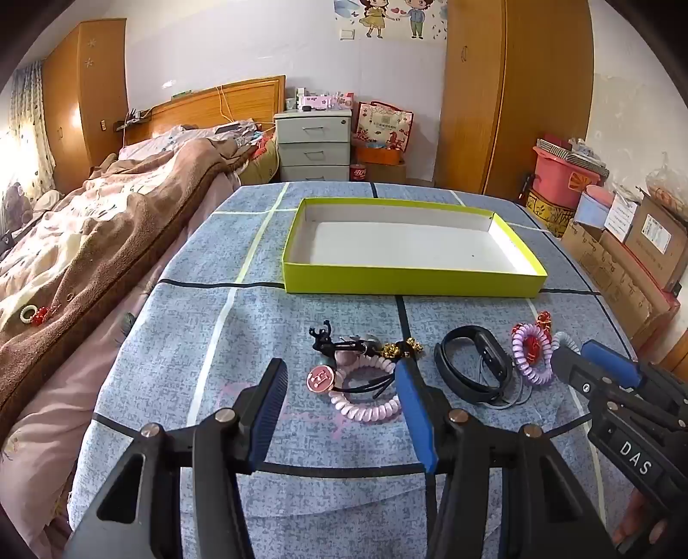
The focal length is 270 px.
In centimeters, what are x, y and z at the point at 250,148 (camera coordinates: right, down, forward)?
(-45.3, -74.0, 113.0)

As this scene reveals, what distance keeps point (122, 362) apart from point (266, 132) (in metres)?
1.574

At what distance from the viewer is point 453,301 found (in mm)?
236

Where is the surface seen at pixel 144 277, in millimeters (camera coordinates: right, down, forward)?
(-405, -39, 438)

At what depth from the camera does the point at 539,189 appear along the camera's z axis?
33.31 inches

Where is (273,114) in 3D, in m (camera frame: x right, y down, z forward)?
(-0.426, -1.170, 1.370)

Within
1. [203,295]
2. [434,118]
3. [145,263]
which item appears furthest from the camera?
[434,118]

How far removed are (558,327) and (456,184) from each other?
51.86 inches

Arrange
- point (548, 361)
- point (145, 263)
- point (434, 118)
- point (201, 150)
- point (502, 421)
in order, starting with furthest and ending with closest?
point (434, 118) → point (201, 150) → point (145, 263) → point (548, 361) → point (502, 421)

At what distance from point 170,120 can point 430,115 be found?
188.6 cm

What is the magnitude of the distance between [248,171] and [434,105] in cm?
133.8

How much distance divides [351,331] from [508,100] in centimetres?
116.8

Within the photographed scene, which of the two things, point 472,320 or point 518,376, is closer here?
point 518,376

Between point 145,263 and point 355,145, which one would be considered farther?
point 355,145

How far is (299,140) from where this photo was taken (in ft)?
3.923

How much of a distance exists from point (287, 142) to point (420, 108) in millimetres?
965

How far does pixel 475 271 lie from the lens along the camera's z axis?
0.219 m

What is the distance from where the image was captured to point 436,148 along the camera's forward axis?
1.572m

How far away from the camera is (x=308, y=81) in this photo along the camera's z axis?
51.57 inches

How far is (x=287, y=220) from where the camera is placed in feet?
1.140

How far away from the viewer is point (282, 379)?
0.109 meters

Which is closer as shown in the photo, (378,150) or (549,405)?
(549,405)

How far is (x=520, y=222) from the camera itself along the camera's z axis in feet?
1.246
